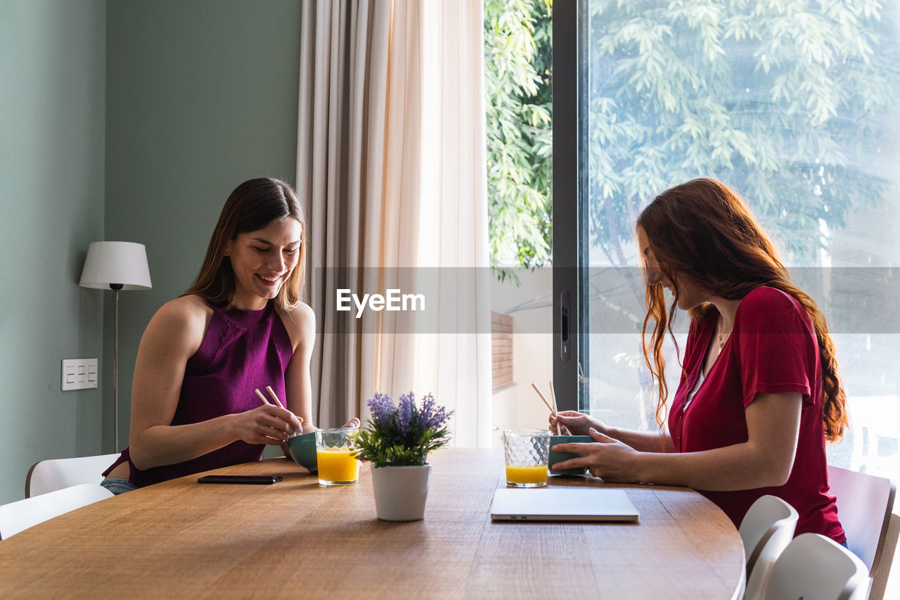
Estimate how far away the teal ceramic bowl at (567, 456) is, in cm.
143.8
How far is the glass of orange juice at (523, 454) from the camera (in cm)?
131.1
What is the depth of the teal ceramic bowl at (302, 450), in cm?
147.5
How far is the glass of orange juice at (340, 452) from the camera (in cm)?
134.9
